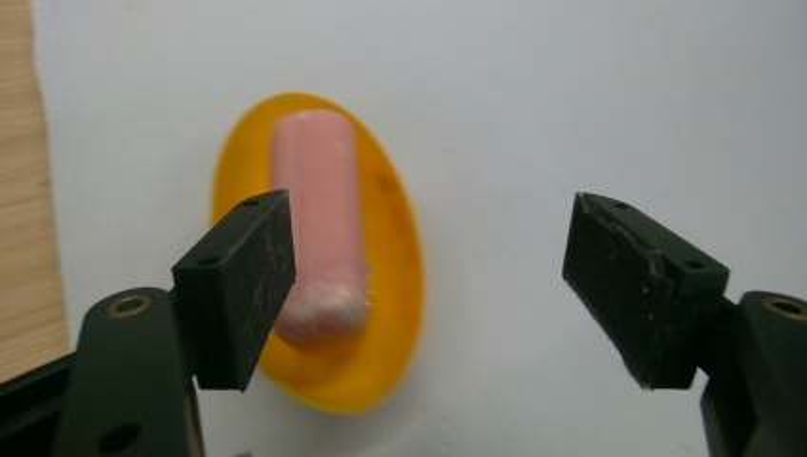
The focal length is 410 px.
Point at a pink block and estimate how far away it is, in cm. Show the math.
Location: (314, 166)
Opposite edges: (316, 111), (321, 335)
Apparent span = √((321 − 316)² + (335 − 111)²) = 224 px
Real span ≈ 8.0 cm
Depth = focal length × real span / apparent span = 410 × 8.0 / 224 = 14.6 cm
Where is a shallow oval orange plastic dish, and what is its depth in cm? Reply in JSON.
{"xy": [339, 374], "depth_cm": 13.8}
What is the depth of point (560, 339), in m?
0.195
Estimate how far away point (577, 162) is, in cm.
24.3
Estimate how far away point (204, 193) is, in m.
0.210
